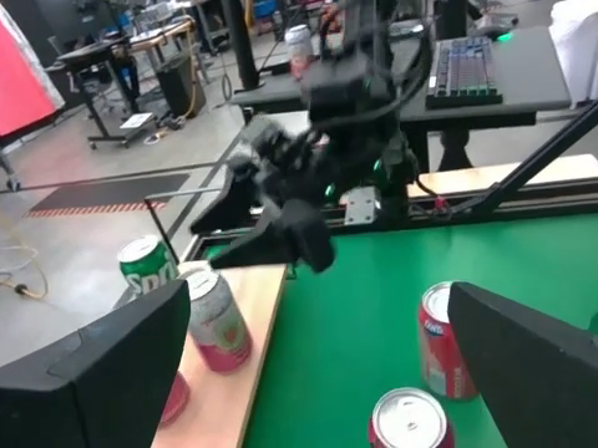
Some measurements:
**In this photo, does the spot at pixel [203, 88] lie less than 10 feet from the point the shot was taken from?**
nope

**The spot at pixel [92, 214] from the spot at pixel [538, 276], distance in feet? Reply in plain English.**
The distance is about 10 feet.

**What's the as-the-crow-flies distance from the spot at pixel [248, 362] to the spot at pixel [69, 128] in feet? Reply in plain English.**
Around 18 feet.

